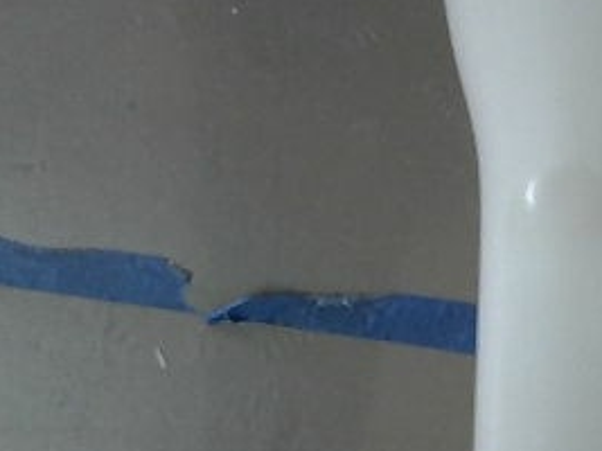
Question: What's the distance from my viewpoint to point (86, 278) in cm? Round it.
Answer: 21

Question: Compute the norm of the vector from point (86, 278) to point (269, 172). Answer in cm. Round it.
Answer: 4

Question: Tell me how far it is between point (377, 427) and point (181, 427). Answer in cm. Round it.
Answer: 4

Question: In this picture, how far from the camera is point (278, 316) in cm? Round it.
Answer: 20

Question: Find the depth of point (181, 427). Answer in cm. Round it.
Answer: 21

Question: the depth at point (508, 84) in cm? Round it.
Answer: 14

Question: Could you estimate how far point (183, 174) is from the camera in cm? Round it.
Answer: 20

